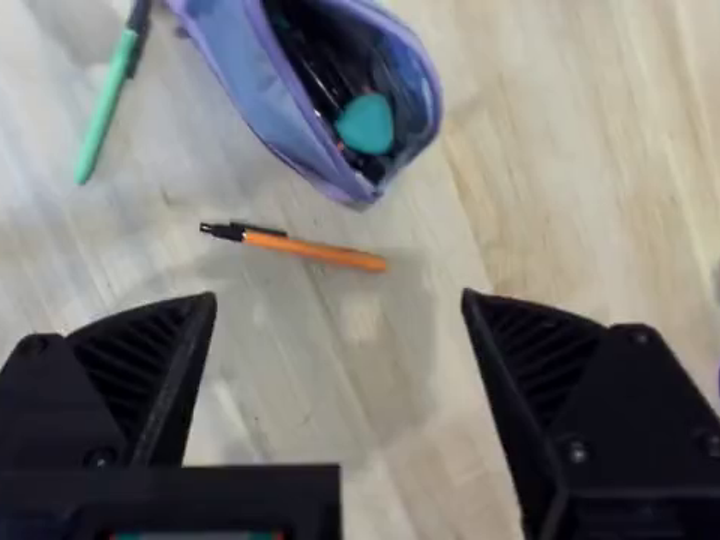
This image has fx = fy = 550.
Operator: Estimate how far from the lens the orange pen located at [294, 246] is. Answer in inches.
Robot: 16.2in from the camera.
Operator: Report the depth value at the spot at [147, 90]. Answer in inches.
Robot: It's roughly 15.2in from the lens.
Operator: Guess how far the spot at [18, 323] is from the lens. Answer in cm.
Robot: It's 38.5cm away.
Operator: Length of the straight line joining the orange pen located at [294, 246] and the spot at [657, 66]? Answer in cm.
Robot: Best guess: 33.6cm.
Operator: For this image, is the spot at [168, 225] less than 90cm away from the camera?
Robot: Yes.
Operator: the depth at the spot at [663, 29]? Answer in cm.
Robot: Roughly 46.1cm.
